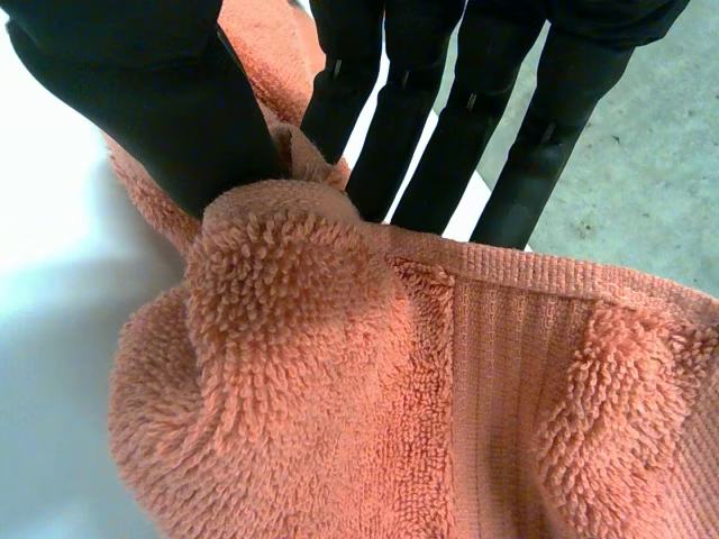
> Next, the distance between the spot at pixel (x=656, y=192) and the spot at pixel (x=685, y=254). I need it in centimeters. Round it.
8 cm or so.
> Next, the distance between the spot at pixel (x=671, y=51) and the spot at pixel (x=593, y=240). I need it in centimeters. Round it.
24 cm or so.
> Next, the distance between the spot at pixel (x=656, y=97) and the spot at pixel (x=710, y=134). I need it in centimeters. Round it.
7 cm or so.
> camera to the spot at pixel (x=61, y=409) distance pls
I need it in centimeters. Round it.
It's about 12 cm away.
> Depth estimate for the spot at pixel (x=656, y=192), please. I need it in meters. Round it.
0.55 m or so.
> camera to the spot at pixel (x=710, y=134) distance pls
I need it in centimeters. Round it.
Maybe 51 cm.
